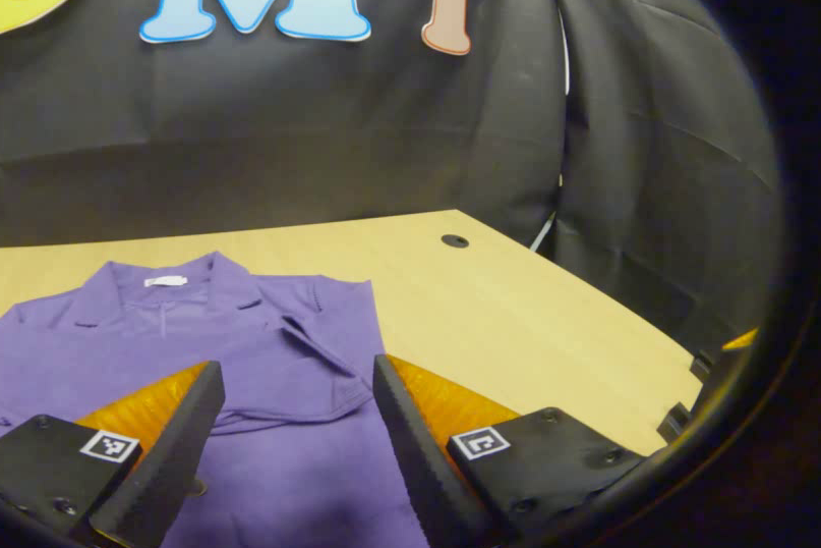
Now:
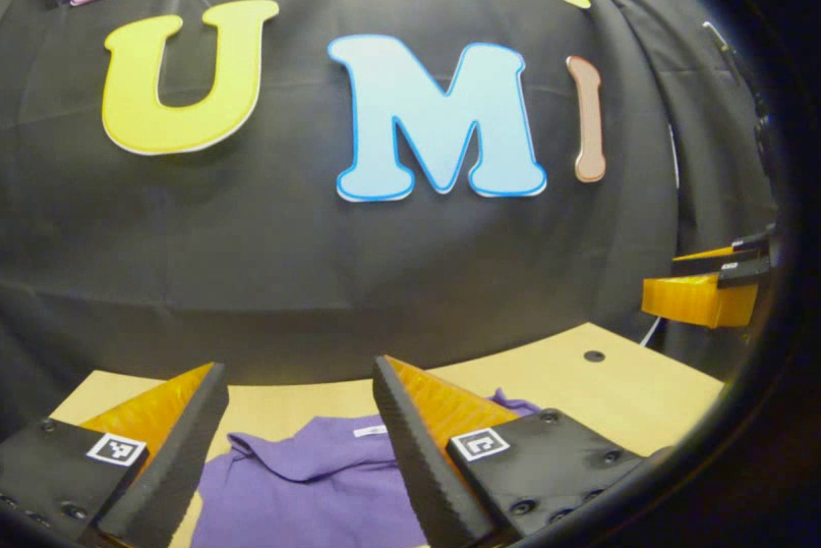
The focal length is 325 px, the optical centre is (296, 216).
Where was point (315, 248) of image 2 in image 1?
[116, 92]
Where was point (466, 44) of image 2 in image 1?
out of view
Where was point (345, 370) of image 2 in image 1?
[153, 216]
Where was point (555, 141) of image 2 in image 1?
[394, 3]
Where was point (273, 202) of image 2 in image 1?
[84, 55]
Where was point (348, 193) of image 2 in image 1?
[149, 36]
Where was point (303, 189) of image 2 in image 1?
[117, 43]
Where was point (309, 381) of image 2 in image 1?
[123, 235]
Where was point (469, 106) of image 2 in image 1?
out of view
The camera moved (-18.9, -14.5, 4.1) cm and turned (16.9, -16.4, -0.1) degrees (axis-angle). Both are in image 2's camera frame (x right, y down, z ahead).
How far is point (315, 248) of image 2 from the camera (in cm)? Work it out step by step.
Match in image 1: (116, 92)
Lens distortion: too large to triangulate
Depth ≈ 53.0 cm
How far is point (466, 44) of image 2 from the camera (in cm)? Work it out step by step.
Match in image 1: out of view, so can't triangulate
Depth ≈ 50.4 cm
